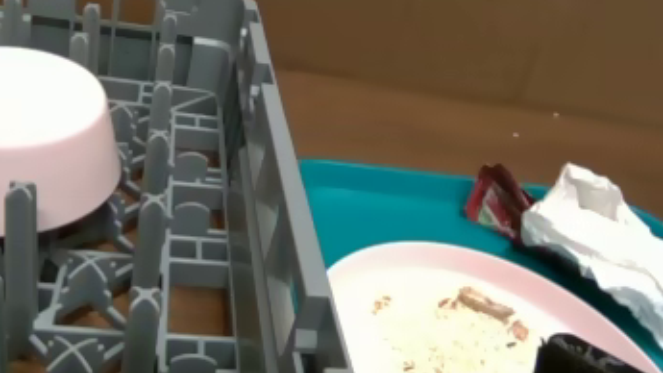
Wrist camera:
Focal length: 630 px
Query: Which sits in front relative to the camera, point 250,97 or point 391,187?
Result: Of point 250,97 and point 391,187, the shallower in depth is point 250,97.
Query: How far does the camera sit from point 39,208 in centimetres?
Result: In camera coordinates, point 39,208 has a depth of 26.8 cm.
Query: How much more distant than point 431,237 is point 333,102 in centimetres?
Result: Compared with point 431,237, point 333,102 is farther from the lens by 14.3 cm.
